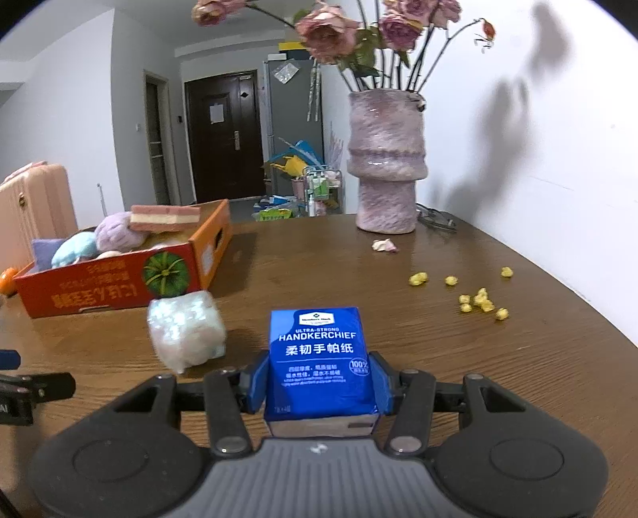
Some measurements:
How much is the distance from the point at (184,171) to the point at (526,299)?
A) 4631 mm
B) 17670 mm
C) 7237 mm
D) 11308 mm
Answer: A
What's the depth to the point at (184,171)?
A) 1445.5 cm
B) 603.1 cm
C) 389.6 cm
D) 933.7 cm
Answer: C
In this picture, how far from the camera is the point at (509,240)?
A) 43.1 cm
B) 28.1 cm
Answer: A
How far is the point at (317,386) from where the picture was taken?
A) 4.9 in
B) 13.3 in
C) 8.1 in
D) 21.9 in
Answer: A
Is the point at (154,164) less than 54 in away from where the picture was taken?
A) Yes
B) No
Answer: B
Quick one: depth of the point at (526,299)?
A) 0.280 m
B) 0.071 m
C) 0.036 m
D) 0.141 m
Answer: A
